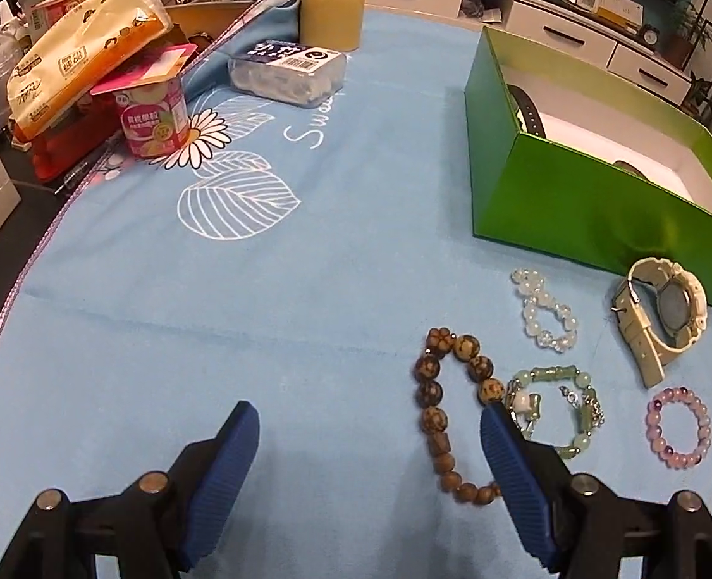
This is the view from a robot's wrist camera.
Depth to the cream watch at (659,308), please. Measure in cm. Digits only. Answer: 19.9
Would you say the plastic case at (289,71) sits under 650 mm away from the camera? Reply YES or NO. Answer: YES
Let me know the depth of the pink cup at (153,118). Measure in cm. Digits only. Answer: 21.6
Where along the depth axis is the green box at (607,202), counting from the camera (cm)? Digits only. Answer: 17.4
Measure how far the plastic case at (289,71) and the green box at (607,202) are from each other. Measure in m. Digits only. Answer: 0.242
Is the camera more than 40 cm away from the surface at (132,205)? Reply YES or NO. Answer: NO
